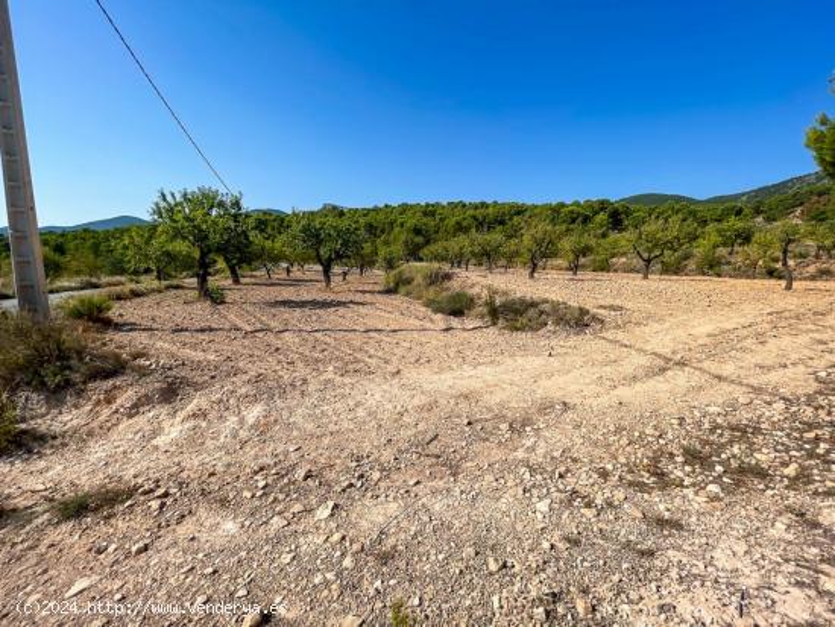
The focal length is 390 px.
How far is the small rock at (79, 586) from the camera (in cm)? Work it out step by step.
Edge pixels: (64, 596), (97, 576)
Physical span ≈ 27.1 cm
Span in pixels = √((97 − 64)² + (596 − 576)²) = 39 px
Distance = focal length × physical span / span in pixels = 390 × 27.1 / 39 = 271.0 cm
